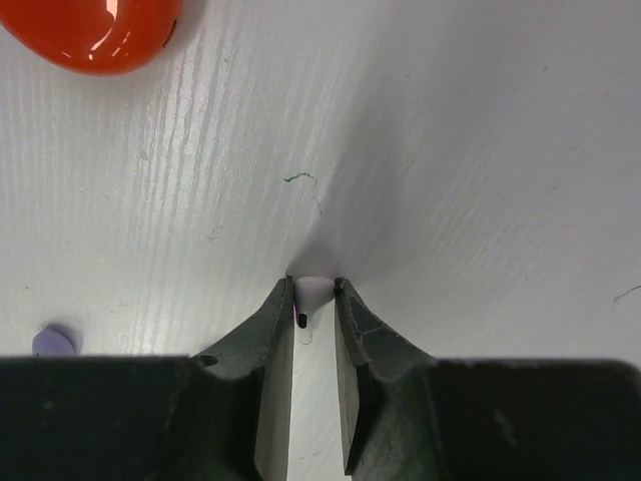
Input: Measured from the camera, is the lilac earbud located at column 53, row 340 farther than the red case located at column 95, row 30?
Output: yes
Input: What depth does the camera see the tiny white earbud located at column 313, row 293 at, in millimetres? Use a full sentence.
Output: From where the picture was taken, the tiny white earbud located at column 313, row 293 is about 151 millimetres away.
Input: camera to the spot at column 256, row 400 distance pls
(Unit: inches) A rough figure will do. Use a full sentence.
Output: From where the picture was taken, the spot at column 256, row 400 is about 2 inches away.
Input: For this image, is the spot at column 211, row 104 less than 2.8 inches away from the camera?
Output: no
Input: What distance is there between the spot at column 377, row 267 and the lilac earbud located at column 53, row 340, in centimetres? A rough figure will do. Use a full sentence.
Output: The direct distance between the spot at column 377, row 267 and the lilac earbud located at column 53, row 340 works out to 14 centimetres.
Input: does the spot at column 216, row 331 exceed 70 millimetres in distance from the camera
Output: yes
